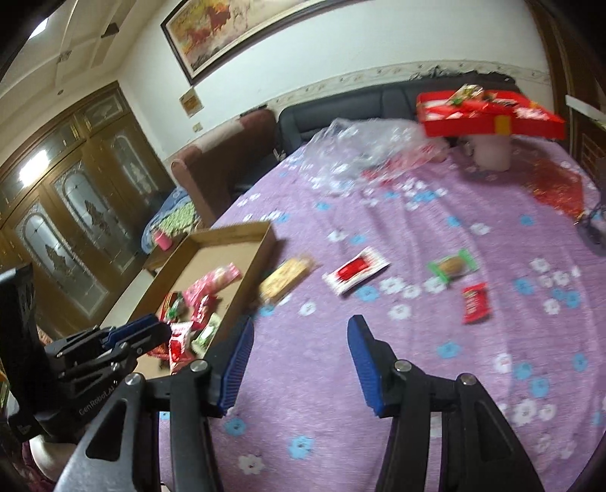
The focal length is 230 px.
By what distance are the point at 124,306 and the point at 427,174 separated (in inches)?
117.18

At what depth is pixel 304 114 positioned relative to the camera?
1.431 metres

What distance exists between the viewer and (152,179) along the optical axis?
2671 mm

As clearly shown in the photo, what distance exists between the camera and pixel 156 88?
5.954 feet

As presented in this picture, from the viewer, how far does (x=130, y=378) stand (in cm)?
6.3

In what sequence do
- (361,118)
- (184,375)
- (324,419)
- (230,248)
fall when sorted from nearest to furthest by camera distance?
1. (184,375)
2. (324,419)
3. (230,248)
4. (361,118)

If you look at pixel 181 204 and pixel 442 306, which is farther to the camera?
pixel 181 204

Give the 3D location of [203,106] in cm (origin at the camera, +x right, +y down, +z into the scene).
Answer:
(-98.8, -160.0, 188.8)

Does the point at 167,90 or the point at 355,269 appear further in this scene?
the point at 167,90

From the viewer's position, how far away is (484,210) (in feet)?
0.823

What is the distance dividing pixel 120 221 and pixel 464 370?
3381mm

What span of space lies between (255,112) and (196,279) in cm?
171.4

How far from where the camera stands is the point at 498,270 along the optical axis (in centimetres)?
18.8

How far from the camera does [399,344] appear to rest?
19.1 cm

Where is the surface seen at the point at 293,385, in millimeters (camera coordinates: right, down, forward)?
(-6, 119, 200)

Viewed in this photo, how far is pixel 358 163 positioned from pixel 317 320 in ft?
0.955

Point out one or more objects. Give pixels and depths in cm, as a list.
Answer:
- small red packet (475,303): 16.8 cm
- shallow cardboard tray (261,246): 33.2 cm
- tan biscuit pack (286,278): 29.8 cm
- green-ended candy (451,265): 20.8 cm

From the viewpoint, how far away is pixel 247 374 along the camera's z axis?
0.737ft
